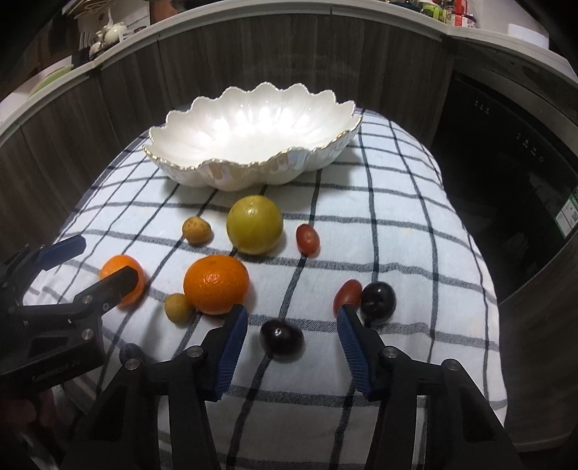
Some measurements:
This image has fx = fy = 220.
### The yellow-green fruit located at <254, 223> or the dark plum located at <281, 338>: which is wider in real life?
The yellow-green fruit

### Relative to the photo, should the yellow-green fruit located at <254, 223> be pushed down or up so it arrives at the dark plum located at <281, 338>?
Down

### Along the camera's axes, how far is it from the dark plum located at <281, 338> to the mandarin located at <216, 283> in each of left/right, up/down and forward/back?
Left 4.1 centimeters, up 3.2 centimeters, forward 0.8 centimeters

